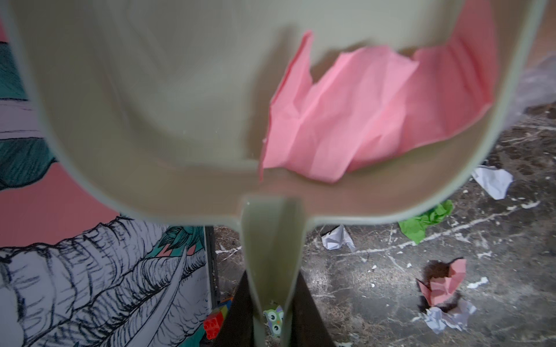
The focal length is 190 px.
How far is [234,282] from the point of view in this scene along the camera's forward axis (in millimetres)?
428

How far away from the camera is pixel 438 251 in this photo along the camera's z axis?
1.071ft

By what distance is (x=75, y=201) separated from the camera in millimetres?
264

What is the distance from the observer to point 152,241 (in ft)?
1.200

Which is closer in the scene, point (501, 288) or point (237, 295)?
point (237, 295)

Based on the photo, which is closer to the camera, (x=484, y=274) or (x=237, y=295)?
(x=237, y=295)

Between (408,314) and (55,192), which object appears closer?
(55,192)

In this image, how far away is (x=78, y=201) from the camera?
0.267m

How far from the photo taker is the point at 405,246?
34.0 cm

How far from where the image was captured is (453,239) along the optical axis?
32.1 centimetres

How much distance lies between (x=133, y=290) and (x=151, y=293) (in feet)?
0.128

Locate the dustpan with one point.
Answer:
[151,120]

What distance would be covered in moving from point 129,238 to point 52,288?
0.327 feet

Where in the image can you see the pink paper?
[346,120]

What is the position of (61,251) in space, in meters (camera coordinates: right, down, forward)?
(-0.264, 0.099, 0.244)

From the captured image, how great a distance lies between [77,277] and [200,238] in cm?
24.9

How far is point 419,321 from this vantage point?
331 millimetres

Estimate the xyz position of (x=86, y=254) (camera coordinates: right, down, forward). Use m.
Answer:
(-0.256, 0.112, 0.268)

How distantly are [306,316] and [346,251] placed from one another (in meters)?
0.342
